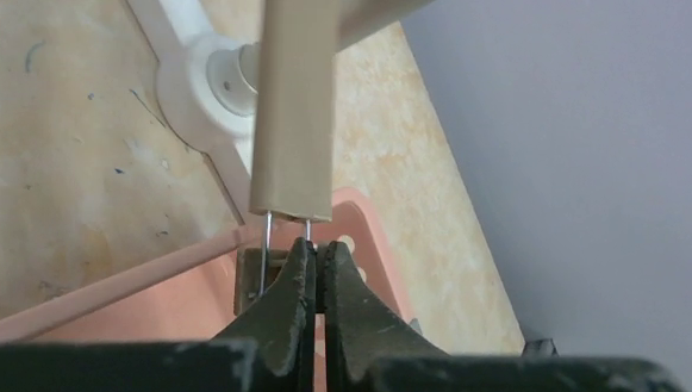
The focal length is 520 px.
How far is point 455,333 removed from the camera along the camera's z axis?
1.479ft

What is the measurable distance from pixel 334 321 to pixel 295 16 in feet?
0.373

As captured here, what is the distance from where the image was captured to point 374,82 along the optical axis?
0.460 metres

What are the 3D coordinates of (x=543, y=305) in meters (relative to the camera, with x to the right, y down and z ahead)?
(0.240, 0.133, 0.641)

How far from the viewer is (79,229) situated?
0.201m

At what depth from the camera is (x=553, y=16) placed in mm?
553

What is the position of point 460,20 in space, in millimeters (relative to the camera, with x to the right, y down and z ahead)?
(131, -203, 597)

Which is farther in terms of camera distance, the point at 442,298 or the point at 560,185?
the point at 560,185

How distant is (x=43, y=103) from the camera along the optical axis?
0.203 m

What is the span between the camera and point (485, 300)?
1.728 ft

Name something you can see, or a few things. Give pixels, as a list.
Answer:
- wooden hanger [294,79]

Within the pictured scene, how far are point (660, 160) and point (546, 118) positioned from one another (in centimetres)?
12.0

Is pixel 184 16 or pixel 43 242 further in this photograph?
pixel 184 16

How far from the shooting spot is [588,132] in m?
0.567

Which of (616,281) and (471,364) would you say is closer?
(471,364)

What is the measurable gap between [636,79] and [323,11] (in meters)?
0.475

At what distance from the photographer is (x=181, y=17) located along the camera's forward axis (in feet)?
0.833

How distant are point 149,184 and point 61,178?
0.135ft
